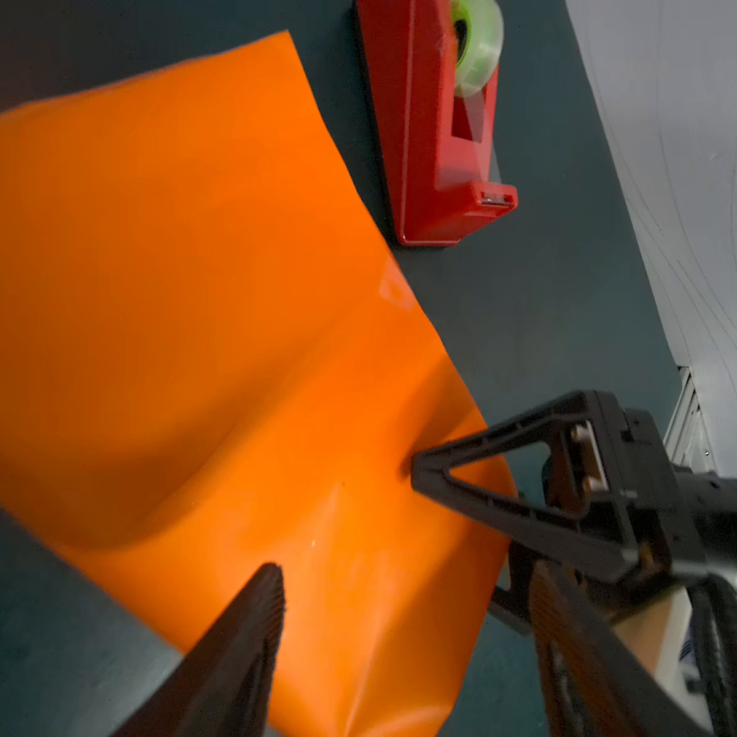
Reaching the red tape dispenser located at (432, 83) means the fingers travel 1 in to the right, 4 in up and 8 in forward.
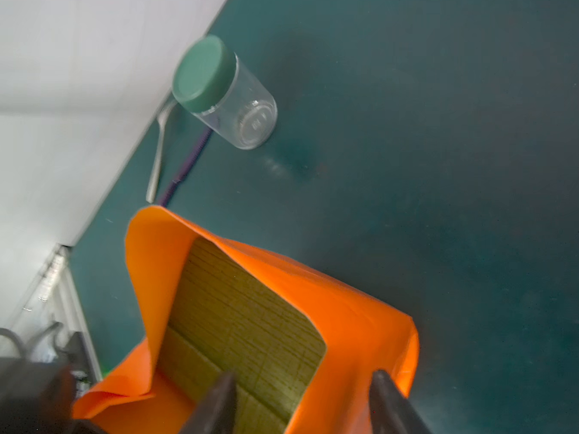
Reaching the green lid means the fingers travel 4 in to the left, 3 in up and 12 in forward.
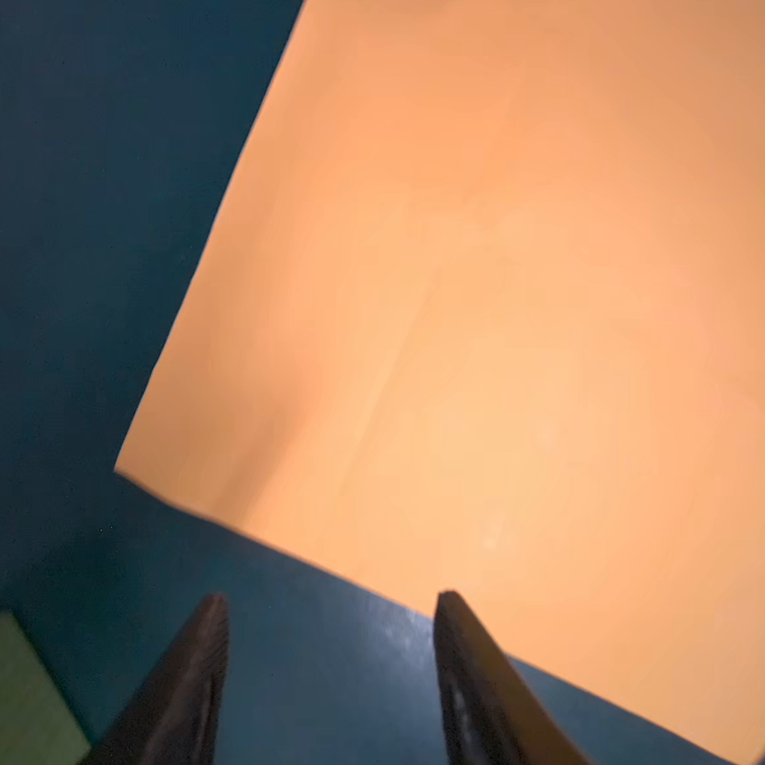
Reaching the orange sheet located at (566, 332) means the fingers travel 3 in to the right, 1 in up and 4 in forward.
